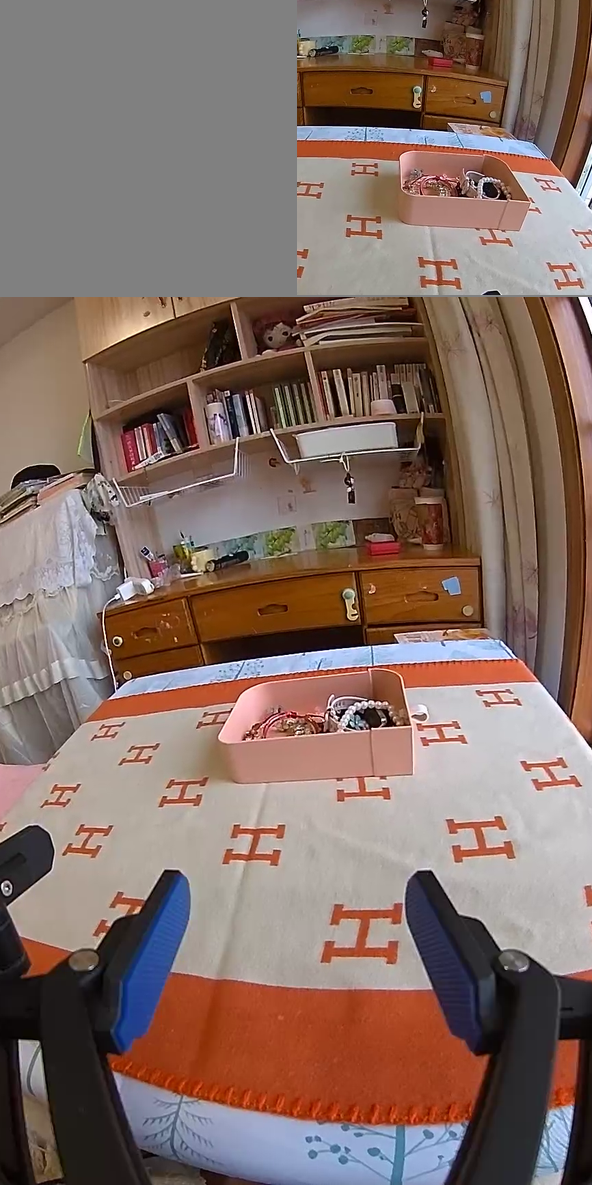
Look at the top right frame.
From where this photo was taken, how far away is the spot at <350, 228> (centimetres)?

33.4cm

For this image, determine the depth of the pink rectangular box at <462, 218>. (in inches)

14.5in

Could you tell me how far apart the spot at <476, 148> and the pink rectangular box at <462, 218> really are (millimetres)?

283mm

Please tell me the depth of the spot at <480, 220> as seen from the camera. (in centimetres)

37.5cm

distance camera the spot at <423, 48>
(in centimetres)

157.8cm

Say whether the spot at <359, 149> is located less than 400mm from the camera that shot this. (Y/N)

N

